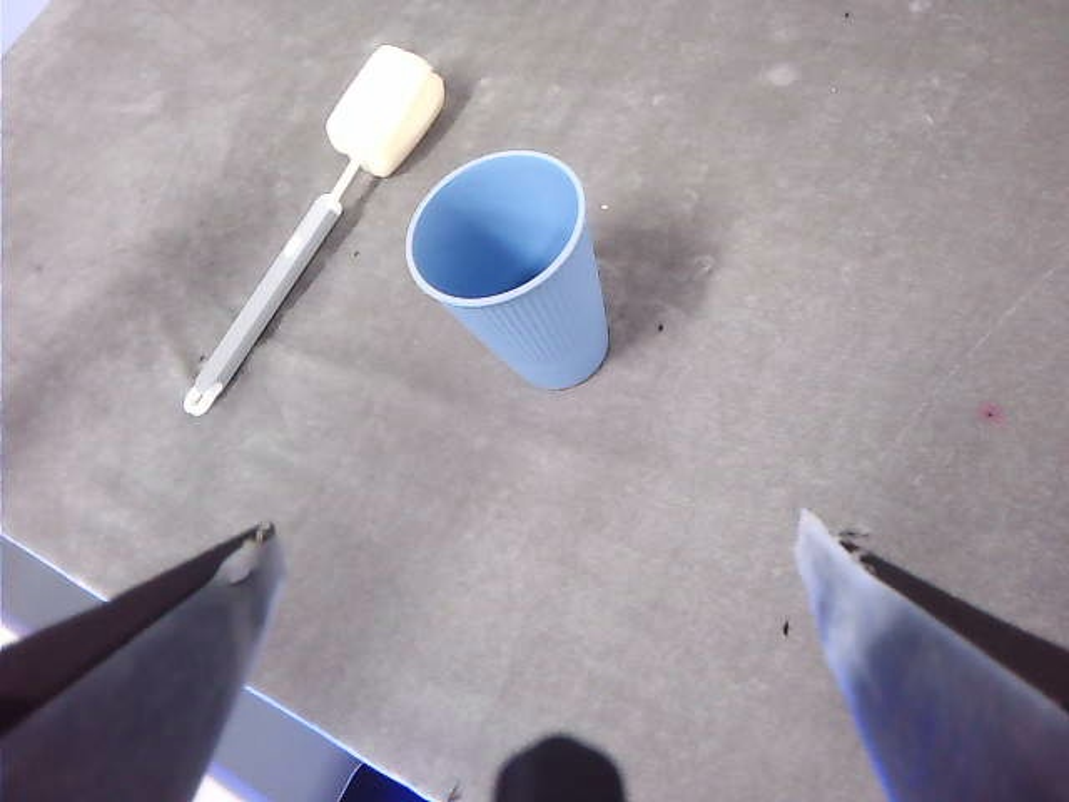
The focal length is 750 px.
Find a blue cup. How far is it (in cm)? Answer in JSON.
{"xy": [498, 249], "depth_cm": 38.5}
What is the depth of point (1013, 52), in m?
0.415
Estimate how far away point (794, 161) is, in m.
0.427
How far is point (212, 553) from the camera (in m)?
0.098
